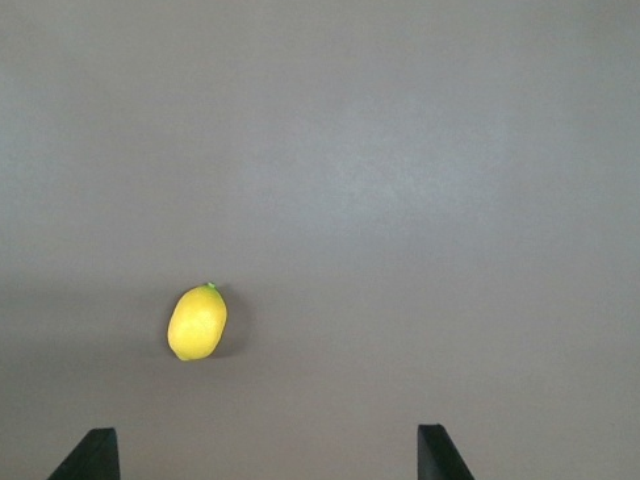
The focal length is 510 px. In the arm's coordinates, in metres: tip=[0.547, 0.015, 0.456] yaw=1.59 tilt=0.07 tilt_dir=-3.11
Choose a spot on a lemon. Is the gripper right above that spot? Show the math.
Lemon: pixel (199, 318)
Spot straight below the gripper: (291, 280)
Gap right in the picture ≈ -0.101 m
Gap up in the picture ≈ -0.034 m
Picture right, in the arm's axes = (cos(yaw), sin(yaw)) = (cos(1.59), sin(1.59)) = (-0.019, 1.000)
Picture up, in the arm's axes = (-sin(yaw), cos(yaw)) = (-1.000, -0.019)
Move = gap right * picture right + gap up * picture up = -0.101 * (-0.019, 1.000) + (-0.034) * (-1.000, -0.019) = (0.036, -0.100) m
Goal = tip + move = (0.547, 0.015) + (0.036, -0.100) = (0.583, -0.085) m
Length of the move = sqrt(0.036^2 + (-0.100)^2) = 0.106 m
Lined up (within 0.02 m)? 0.106 >= 0.02, so no
